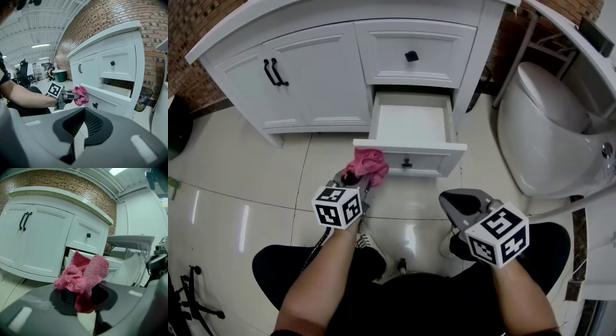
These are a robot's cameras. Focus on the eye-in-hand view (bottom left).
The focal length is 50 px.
So how far away from us is the cloth @ 84,276 in this picture, in inches? Reply in plain English.
=> In camera coordinates, the cloth @ 84,276 has a depth of 2.6 inches.
Please compute the straight-line distance between the cloth @ 84,276 and the surface at 115,268. In inches, please. Reply in plain English.
=> Between the cloth @ 84,276 and the surface at 115,268, the distance is 8.1 inches.
So how far away from us is the surface at 110,243 in this picture, in inches? Reply in plain English.
=> The surface at 110,243 lies at roughly 36.4 inches from the camera.
Give me the range from the camera to the surface at 88,232. In inches, please. Reply in plain English.
=> The distance between the camera and the surface at 88,232 comes out to 13.9 inches.
Estimate how far from the lens the surface at 102,263 is. In inches, please. Reply in plain English.
=> The estimated depth of the surface at 102,263 from the camera is 3.1 inches.
Now determine: the surface at 115,268 or the surface at 92,270, which is farther from the camera? Reply in plain English.
=> Comparing the surface at 92,270 and the surface at 115,268, the more distant object is the surface at 115,268.
distance camera the surface at 108,220
In inches, please. Reply in plain English.
=> In this image, the depth of the surface at 108,220 is roughly 15.5 inches.
